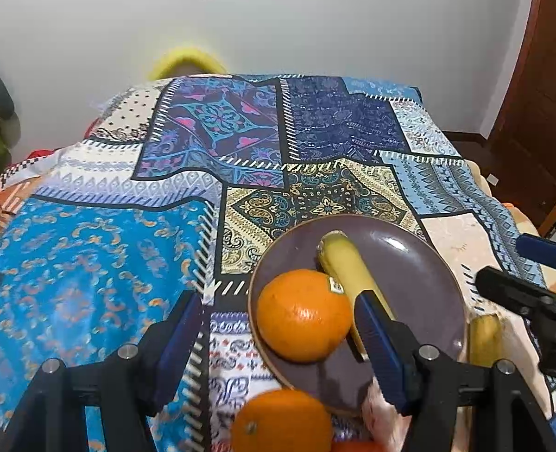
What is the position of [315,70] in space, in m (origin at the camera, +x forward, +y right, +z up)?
(1.196, 0.175, 0.731)

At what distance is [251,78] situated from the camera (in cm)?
50.9

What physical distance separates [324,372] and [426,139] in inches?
16.82

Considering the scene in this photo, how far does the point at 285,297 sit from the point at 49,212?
0.895ft

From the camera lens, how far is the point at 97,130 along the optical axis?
1.083 feet

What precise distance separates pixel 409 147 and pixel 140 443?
0.49 m

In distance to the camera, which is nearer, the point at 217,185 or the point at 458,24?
the point at 217,185

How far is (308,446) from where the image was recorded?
0.397 feet

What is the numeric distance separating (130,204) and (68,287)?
120 mm

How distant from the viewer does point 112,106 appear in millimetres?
402

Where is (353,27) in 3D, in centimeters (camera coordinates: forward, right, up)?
(105.3, 34.7, 91.5)

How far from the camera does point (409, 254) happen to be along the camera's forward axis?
264 mm

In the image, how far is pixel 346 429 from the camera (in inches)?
6.44

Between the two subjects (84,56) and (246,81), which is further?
(84,56)

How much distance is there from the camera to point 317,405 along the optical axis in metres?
0.14

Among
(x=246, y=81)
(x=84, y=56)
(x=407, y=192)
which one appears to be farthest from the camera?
(x=84, y=56)

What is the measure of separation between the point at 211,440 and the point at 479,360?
22.1 centimetres

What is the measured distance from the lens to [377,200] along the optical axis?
34.3 centimetres

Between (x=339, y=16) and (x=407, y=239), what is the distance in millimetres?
1210

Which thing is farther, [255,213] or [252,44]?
[252,44]

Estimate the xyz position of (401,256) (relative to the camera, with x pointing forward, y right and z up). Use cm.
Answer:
(26.5, 12.4, -3.1)

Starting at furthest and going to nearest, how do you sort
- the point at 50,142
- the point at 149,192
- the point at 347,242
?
1. the point at 50,142
2. the point at 149,192
3. the point at 347,242

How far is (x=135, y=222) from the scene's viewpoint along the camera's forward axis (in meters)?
0.27
